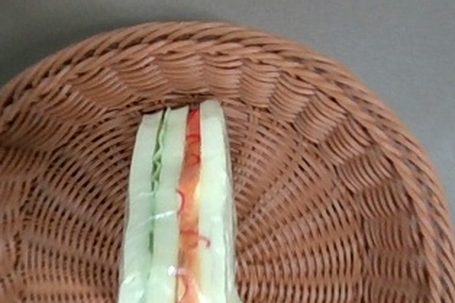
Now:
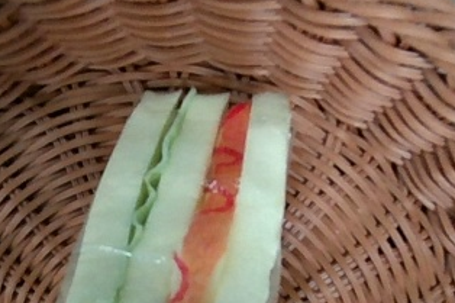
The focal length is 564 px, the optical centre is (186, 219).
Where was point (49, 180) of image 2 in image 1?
[100, 177]
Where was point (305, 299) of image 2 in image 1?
[259, 210]
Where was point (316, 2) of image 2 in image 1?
[216, 52]
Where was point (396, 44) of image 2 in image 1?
[260, 63]
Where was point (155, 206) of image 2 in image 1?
[162, 170]
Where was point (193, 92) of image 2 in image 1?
[169, 109]
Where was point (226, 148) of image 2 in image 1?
[192, 134]
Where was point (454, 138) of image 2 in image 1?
[309, 102]
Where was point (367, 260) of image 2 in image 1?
[289, 180]
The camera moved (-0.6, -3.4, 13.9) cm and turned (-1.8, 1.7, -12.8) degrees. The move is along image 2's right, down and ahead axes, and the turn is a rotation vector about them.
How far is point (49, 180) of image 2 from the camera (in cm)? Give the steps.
Match in image 1: (100, 177)
Lens distortion: small
Without the rotation = (100, 177) rotated by (1.8, -1.7, 12.8) degrees = (96, 139)
Parallax in x = 96 - 49 = 47 px
Pixels from centre = 96 - 186 = -90 px
Depth = (focal length × move right - pixels from centre × move ahead) / parallax = (564 × (-0.6) - (-90) × 13.9) / 47 = (-338.4 - (-1251)) / 47 = 912.6 / 47 = 19.4 cm
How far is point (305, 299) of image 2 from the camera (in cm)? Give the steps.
Match in image 1: (259, 210)
Lens distortion: small
Without the rotation = (259, 210) rotated by (1.8, -1.7, 12.8) degrees = (244, 207)
Parallax in y = 207 - 299 = -92 px
Pixels from centre = 207 - 219 = -12 px
Depth = (focal length × move down - pixels from centre × move ahead) / parallax = (564 × (-3.4) - (-12) × 13.9) / (-92) = (-1917.6 - (-166.8)) / (-92) = -1750.8 / (-92) = 19.0 cm
